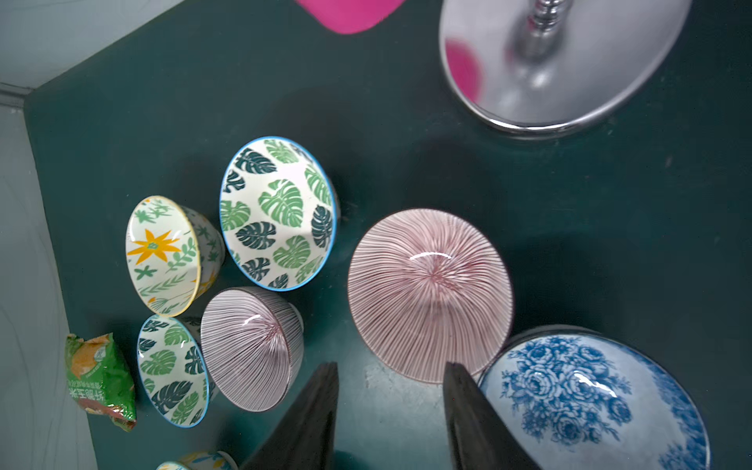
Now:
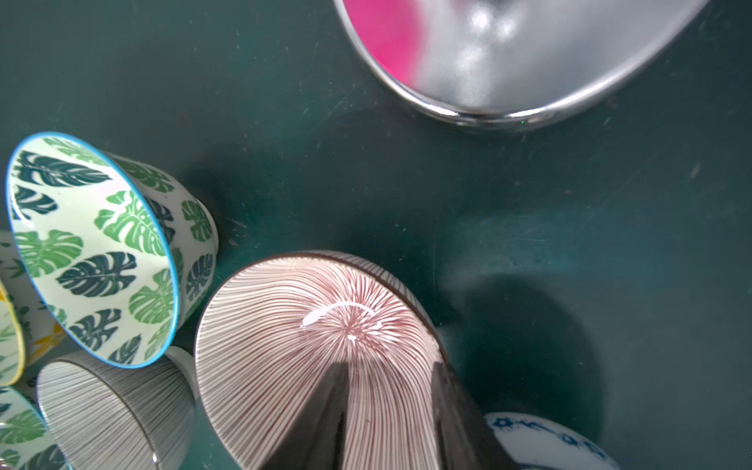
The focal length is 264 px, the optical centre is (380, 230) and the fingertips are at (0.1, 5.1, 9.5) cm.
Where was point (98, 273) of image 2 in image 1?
[256, 234]
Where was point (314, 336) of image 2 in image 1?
[408, 282]
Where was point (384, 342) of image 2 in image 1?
[458, 282]
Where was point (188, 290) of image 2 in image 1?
[319, 243]
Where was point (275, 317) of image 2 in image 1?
[384, 266]
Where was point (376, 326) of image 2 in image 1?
[452, 271]
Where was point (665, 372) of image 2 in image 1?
[669, 303]
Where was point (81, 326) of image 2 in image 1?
[248, 266]
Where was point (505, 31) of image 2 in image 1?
[542, 79]
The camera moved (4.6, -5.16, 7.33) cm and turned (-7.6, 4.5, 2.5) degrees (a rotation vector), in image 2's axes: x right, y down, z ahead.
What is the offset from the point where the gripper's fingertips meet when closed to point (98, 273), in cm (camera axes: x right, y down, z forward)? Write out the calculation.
Match in image 1: (256, 234)
Lens distortion: small
Corrected for the turn = (256, 234) rotated by (7.6, -4.5, -2.5) degrees = (228, 204)
Shift in x = 228 − 98 = 130 px
Pixels from centre = 228 − 380 = -152 px
Depth = (focal length × move right − pixels from centre × move ahead) / shift = (264 × 4.6 − (-152) × 7.33) / 130 = (1214.4 − (-1114.16)) / 130 = 2328.56 / 130 = 17.9 cm
Right of the camera ≈ -19.2 cm
Down from the camera ≈ 2.7 cm
Offset = (right, down, depth) − fingertips = (-19.2, 2.7, 17.9) − (0.1, 5.1, 9.5) = (-19.3, -2.4, 8.4) cm
Between the fingers? no
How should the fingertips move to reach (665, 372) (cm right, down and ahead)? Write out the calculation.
Match in image 1: (669, 303)
Lens distortion: small
Corrected for the turn = (669, 303) rotated by (7.6, -4.5, -2.5) degrees = (623, 252)
Shift in y = 252 − 372 = -120 px
Pixels from centre = 252 − 230 = 22 px
Depth = (focal length × move down − pixels from centre × move ahead) / shift = (264 × (-5.16) − 22 × 7.33) / (-120) = (-1362.24 − 161.26) / (-120) = -1523.5 / (-120) = 12.7 cm
Right of the camera ≈ 13.8 cm
Down from the camera ≈ 6.4 cm
Offset = (right, down, depth) − fingertips = (13.8, 6.4, 12.7) − (0.1, 5.1, 9.5) = (13.7, 1.3, 3.2) cm
Between the fingers? no
